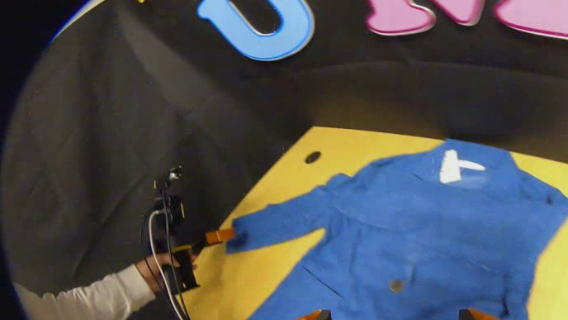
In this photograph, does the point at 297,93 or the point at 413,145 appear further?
the point at 297,93

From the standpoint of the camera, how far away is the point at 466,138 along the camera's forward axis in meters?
0.478

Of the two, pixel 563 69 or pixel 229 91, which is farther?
pixel 229 91

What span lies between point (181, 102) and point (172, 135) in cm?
15.2

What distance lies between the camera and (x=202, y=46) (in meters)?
0.740

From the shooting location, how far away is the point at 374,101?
584 millimetres

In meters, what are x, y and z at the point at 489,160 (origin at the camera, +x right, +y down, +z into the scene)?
(0.400, -0.017, 0.413)

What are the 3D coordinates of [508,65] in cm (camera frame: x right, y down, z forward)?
(30.2, -18.4, 26.7)

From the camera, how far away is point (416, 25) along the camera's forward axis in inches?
13.06

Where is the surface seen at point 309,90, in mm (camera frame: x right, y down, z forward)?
(55, -209, 689)

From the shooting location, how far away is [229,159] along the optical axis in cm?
108.5

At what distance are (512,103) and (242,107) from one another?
829mm

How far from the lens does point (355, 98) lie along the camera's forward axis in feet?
2.026

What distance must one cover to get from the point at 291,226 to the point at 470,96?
50.2 centimetres

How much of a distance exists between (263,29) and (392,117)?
1.303ft

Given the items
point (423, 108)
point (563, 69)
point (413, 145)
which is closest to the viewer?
point (563, 69)

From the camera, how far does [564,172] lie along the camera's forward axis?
28.6cm

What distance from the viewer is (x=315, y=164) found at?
779 mm

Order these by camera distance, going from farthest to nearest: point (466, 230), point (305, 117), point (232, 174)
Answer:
point (232, 174) > point (305, 117) > point (466, 230)

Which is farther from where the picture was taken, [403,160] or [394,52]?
[403,160]

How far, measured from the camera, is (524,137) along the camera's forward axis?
0.347m

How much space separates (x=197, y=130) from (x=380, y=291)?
0.883 metres

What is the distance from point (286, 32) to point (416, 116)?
0.364 m
